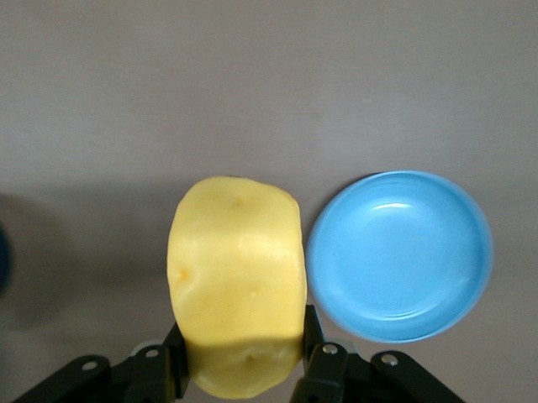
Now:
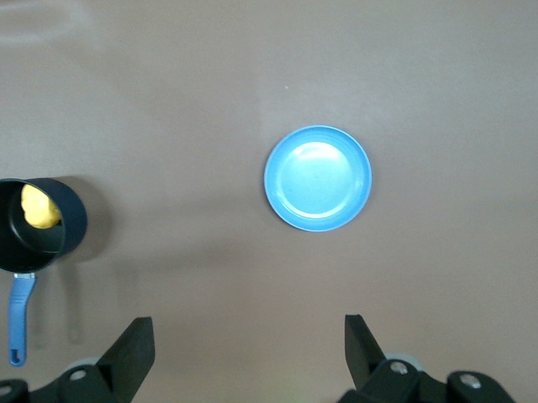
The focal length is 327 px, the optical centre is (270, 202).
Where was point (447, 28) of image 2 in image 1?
out of view
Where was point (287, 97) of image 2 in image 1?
[363, 117]
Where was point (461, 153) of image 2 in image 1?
out of view
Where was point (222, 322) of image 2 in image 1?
out of view
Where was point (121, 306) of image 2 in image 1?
out of view
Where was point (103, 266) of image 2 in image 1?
[30, 344]
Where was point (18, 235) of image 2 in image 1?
out of view
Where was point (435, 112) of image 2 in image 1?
out of view
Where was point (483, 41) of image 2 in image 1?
out of view
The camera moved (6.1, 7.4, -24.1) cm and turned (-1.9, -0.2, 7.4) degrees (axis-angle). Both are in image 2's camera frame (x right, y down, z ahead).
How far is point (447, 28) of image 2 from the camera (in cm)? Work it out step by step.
In image 1: out of view, so can't triangulate
Depth by eye ≈ 57.6 cm
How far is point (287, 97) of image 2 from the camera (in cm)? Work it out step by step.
In image 1: (363, 117)
Lens distortion: small
Corrected for the turn = (363, 117) rotated by (1.9, 0.2, -7.4) degrees = (353, 94)
Parallax in x = 353 − 287 = 66 px
Pixels from centre = 353 − 270 = 83 px
Depth = (focal length × move right − pixels from centre × move ahead) / parallax = (327 × 6.1 − 83 × (-24.1)) / 66 = (1994.7 − (-2000.3)) / 66 = 3995 / 66 = 60.5 cm
